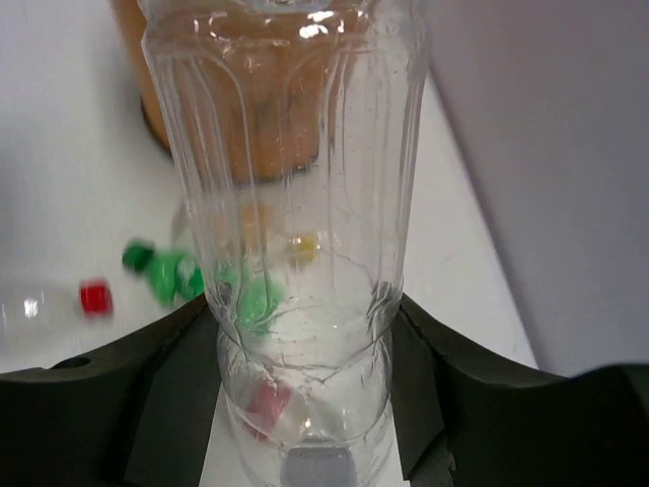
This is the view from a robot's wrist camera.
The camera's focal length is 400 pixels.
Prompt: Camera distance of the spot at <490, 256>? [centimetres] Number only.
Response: 50.7

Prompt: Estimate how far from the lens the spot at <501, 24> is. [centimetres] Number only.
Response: 42.8

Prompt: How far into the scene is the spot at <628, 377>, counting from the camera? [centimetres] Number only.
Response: 3.3

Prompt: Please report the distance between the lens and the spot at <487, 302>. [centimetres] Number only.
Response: 48.6

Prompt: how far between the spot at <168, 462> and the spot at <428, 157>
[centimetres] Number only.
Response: 51.0

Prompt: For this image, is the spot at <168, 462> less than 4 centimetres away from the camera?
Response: No

